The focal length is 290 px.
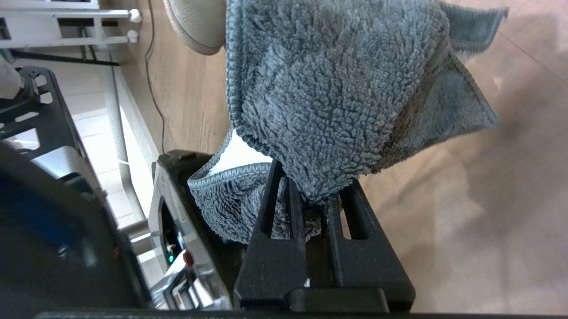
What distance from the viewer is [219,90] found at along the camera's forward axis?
74.9 centimetres

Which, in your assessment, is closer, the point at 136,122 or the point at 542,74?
the point at 542,74

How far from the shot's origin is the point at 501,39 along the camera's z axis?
0.245 metres

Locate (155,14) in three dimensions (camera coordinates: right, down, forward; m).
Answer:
(-0.453, -0.504, 0.989)

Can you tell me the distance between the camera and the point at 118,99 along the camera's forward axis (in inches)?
75.47

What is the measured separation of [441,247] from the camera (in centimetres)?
34.9

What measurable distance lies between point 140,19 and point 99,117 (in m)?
1.131

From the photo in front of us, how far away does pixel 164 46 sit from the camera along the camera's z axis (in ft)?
3.252

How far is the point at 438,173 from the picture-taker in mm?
331

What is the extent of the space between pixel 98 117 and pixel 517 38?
7.445 ft

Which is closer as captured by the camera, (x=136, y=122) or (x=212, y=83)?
(x=212, y=83)

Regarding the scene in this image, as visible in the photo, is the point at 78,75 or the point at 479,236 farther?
the point at 78,75

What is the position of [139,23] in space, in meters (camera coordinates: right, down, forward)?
(-0.593, -0.553, 1.155)

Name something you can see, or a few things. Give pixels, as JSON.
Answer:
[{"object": "cloth", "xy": [337, 88]}]

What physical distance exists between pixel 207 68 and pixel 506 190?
705 mm

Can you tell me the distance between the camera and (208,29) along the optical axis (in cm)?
52.0

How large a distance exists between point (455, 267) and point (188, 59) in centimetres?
83.7

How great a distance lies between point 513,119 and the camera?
256 millimetres
